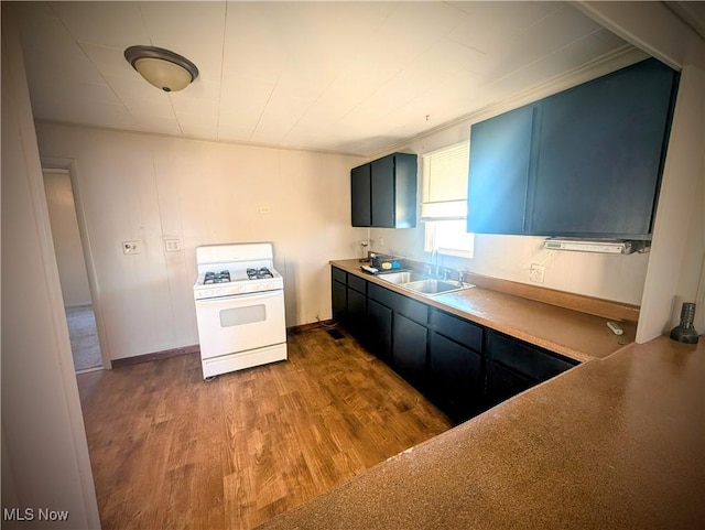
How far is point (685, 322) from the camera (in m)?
1.22
